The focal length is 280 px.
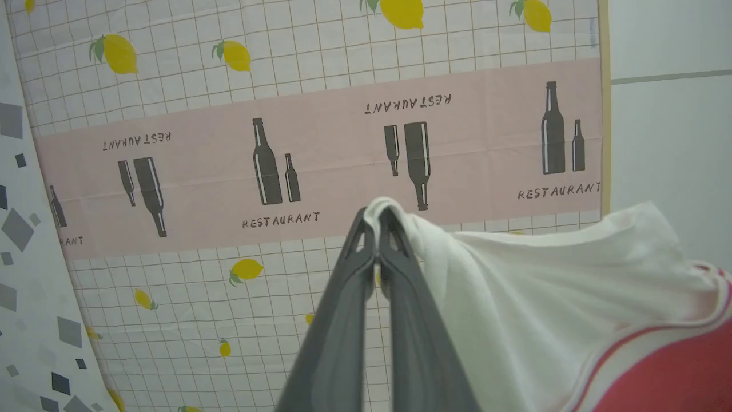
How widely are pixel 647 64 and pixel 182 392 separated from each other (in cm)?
142.0

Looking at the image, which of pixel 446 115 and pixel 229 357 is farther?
pixel 229 357

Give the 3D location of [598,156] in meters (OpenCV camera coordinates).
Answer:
(0.475, -0.078, 0.552)

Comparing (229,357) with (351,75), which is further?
(229,357)

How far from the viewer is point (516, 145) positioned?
559 millimetres

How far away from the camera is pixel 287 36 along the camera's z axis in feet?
1.786

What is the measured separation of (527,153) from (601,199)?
187 millimetres

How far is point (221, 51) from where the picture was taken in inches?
21.79

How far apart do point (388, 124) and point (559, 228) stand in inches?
16.55

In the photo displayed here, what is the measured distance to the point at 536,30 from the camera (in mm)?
522

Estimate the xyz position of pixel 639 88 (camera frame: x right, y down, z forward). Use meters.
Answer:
(0.683, -0.262, 0.659)

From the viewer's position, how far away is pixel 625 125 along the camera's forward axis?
698 millimetres

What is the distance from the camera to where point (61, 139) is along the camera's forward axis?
23.66 inches

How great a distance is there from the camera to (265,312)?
64.9 cm

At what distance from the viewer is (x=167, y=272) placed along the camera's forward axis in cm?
64.5

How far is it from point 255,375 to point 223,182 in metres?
0.483

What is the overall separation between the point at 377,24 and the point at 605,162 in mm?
532

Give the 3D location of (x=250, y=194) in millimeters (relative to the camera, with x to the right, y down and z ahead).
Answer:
(-245, -1, 603)

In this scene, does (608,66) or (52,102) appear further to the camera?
(52,102)

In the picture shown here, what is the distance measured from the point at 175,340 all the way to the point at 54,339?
14.39 inches

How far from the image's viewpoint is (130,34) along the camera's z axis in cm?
55.4
